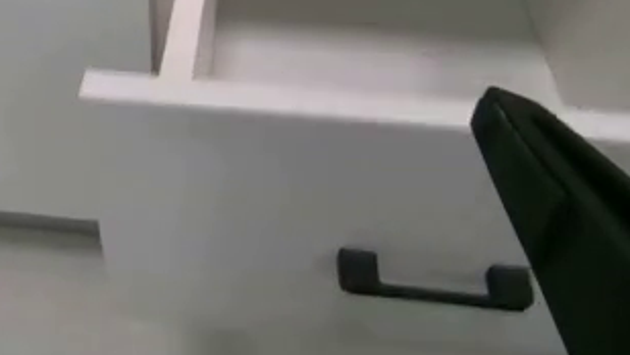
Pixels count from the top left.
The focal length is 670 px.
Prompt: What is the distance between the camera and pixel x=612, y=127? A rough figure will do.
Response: ~31cm

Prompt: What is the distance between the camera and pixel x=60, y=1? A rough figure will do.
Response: ~50cm

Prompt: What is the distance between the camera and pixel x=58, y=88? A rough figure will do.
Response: ~57cm

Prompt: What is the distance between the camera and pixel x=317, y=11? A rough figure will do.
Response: ~61cm

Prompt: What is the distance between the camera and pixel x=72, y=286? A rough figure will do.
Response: ~78cm

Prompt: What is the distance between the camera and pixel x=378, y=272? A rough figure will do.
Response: ~38cm

